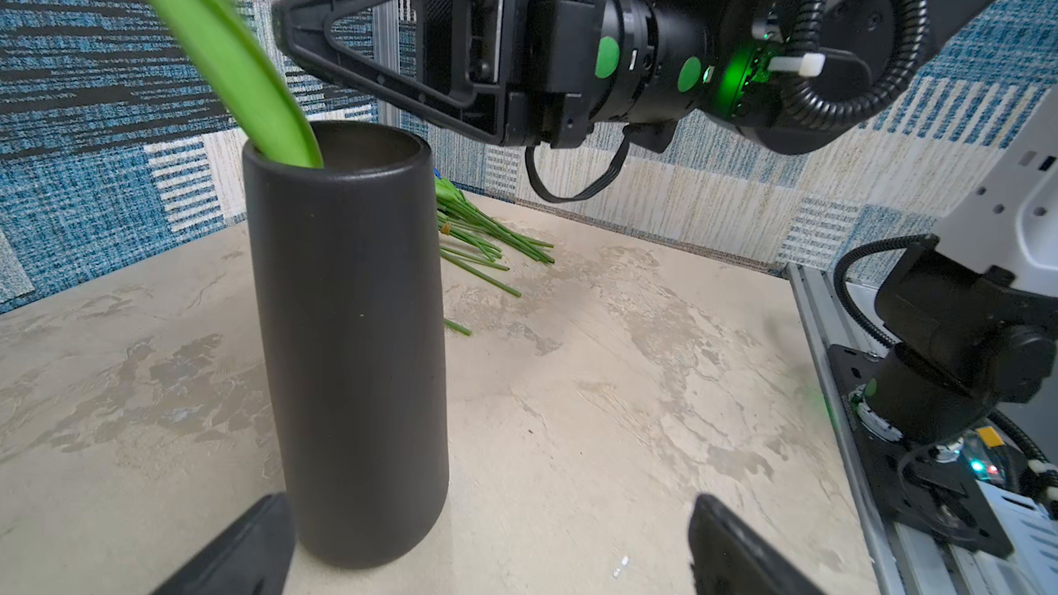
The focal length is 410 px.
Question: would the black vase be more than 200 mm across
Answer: nope

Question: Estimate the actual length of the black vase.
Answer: 215 mm.

